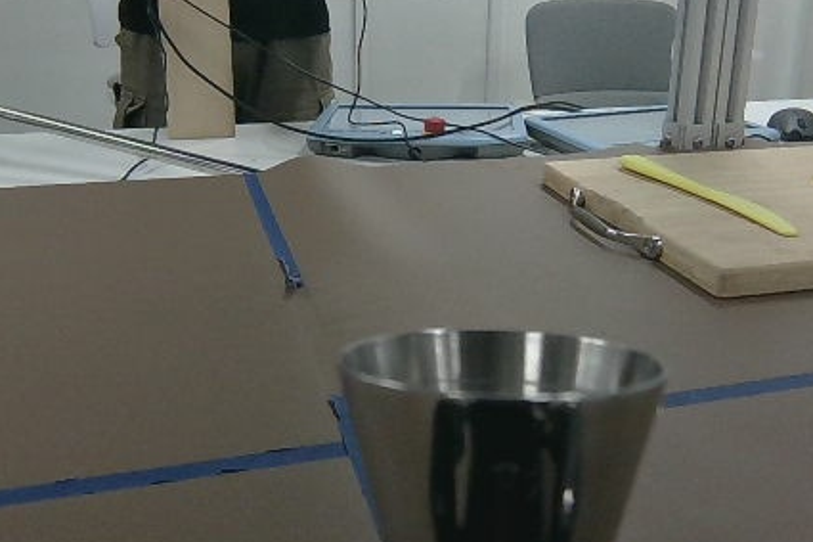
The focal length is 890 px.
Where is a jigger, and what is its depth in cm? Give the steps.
Position in the image: (502, 437)
Endpoints: (370, 496), (628, 496)
Span in pixels = 628 - 370 = 258 px
Real span ≈ 4.7 cm
Distance from the camera = focal length × real span / span in pixels = 890 × 4.7 / 258 = 16.2 cm
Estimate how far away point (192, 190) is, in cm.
65.4
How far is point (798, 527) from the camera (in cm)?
29.0
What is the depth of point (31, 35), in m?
2.377
